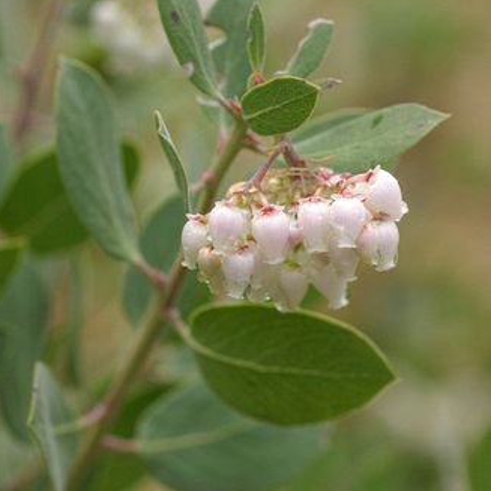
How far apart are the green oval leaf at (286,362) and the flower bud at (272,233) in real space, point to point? 3.1 centimetres
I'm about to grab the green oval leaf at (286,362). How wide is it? 1.6 centimetres
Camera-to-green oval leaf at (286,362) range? 27.2 centimetres
